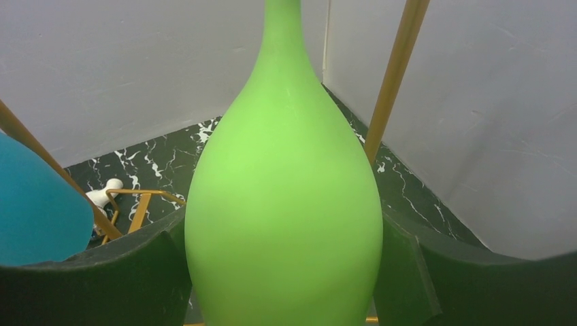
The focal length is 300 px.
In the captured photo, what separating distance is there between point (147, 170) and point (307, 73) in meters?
0.42

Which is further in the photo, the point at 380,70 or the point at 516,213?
the point at 380,70

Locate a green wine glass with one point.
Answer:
[286, 204]

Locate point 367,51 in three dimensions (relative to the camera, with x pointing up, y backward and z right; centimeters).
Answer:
(17.5, -45.0, 12.1)

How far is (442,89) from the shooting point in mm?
350

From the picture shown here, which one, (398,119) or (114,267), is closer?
(114,267)

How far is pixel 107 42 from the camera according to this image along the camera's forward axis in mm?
373

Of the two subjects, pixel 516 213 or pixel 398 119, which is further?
pixel 398 119

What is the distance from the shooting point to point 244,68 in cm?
49.9

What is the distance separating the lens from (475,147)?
0.34 meters

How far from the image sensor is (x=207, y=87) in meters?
0.49

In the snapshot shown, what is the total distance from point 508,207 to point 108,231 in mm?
425

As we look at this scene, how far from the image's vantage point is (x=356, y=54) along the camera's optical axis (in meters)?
0.48

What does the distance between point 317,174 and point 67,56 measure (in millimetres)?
423

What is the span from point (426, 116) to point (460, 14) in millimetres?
127

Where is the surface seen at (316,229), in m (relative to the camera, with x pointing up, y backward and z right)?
(-0.017, -0.079, 0.007)

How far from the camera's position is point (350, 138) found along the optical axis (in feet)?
0.30

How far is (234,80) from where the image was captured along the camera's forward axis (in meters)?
0.51
